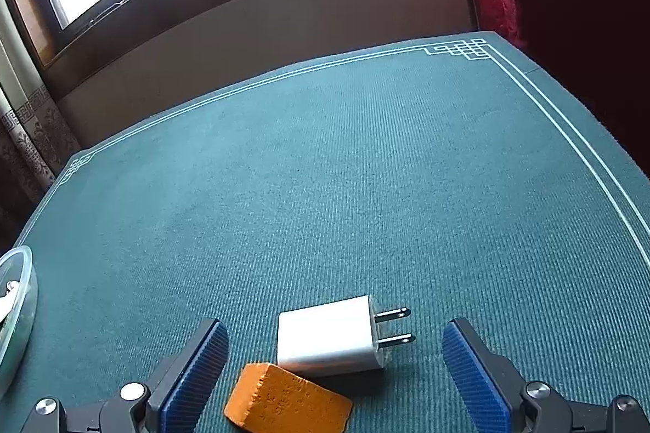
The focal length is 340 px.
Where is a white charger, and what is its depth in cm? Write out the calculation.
Pixel: (330, 339)
Edges: (338, 301), (348, 372)
Size in pixels = √((348 − 338)² + (372 − 301)²) = 72 px
Physical size ≈ 3.1 cm
Depth = focal length × physical size / size in pixels = 340 × 3.1 / 72 = 14.6 cm
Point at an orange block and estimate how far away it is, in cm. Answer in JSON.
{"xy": [272, 403], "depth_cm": 11.8}
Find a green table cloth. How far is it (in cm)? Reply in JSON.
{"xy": [431, 175], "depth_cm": 21.6}
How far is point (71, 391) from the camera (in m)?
0.17
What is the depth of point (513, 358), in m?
0.13
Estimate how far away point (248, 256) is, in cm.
21.0
